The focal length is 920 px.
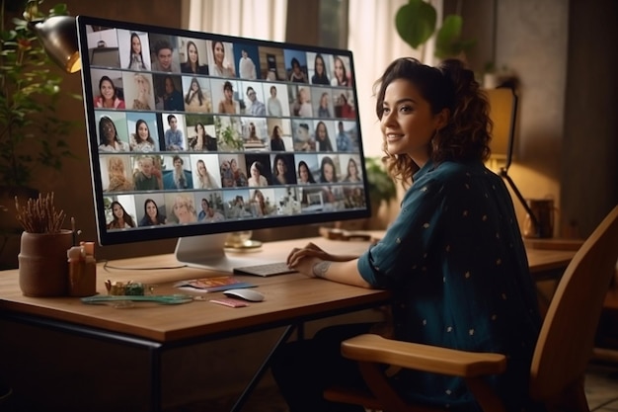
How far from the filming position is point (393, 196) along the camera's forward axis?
14.2 ft

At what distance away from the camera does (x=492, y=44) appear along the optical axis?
501 cm

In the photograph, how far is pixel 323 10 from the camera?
4344 mm

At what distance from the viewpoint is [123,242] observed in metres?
2.26

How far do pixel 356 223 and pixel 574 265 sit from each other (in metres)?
2.36

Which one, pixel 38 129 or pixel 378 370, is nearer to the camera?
pixel 378 370

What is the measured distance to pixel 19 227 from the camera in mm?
2783

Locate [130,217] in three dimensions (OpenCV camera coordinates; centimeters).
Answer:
(-44, 3, 228)

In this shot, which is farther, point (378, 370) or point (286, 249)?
point (286, 249)

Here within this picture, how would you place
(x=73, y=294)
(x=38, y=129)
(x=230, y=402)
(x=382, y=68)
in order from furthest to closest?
(x=382, y=68), (x=230, y=402), (x=38, y=129), (x=73, y=294)

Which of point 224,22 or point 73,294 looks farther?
point 224,22

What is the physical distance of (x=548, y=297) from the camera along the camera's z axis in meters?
4.96

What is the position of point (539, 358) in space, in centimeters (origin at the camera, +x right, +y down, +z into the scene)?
(49, 32, 193)

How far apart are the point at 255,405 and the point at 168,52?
65.8 inches

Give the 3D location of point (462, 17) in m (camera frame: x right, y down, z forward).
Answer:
(0.86, -1.05, 5.12)

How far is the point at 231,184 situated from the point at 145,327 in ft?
2.85

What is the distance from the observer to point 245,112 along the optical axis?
2.62m

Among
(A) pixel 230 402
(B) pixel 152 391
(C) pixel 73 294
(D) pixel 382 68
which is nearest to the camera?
(B) pixel 152 391

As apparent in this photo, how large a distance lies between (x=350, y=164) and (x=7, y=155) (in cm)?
109

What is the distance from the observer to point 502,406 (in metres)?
1.96

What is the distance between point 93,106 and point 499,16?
329cm

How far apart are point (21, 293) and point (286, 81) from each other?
1039 millimetres

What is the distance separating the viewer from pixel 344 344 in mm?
1984
